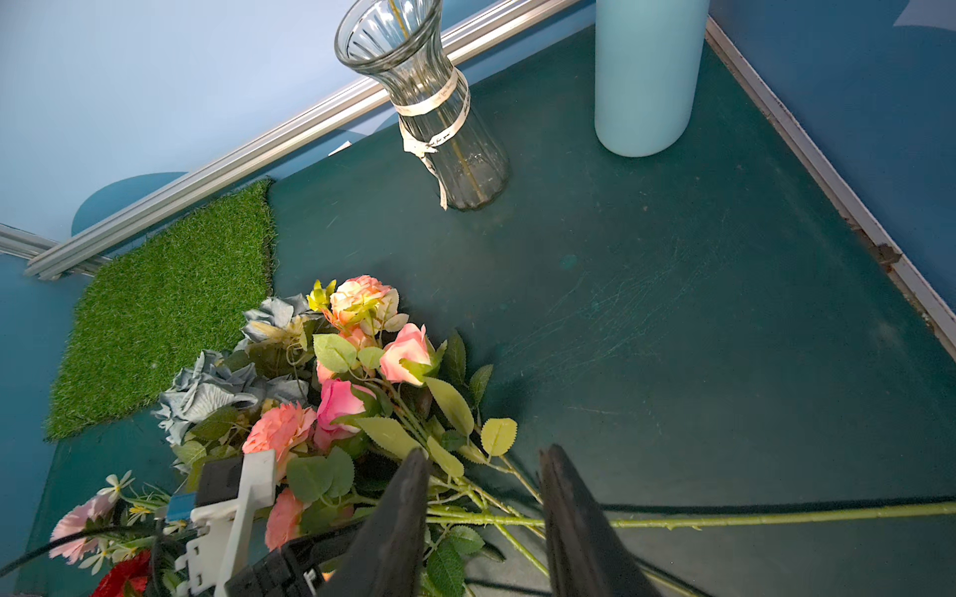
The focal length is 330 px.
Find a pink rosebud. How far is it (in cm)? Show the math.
Location: (410, 347)
Edges: (384, 351), (430, 356)
Apparent size = √((430 - 384)² + (356 - 351)²) = 46 px
True size ≈ 4.8 cm
Depth = focal length · true size / apparent size = 330 · 4.8 / 46 = 34.4 cm
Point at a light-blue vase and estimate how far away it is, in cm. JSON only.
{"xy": [649, 32], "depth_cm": 26.5}
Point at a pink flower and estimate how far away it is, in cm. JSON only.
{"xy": [91, 511], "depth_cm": 44.5}
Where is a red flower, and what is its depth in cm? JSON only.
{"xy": [131, 570], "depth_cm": 38.9}
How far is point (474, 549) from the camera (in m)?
0.30
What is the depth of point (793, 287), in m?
0.30
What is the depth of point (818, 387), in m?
0.27
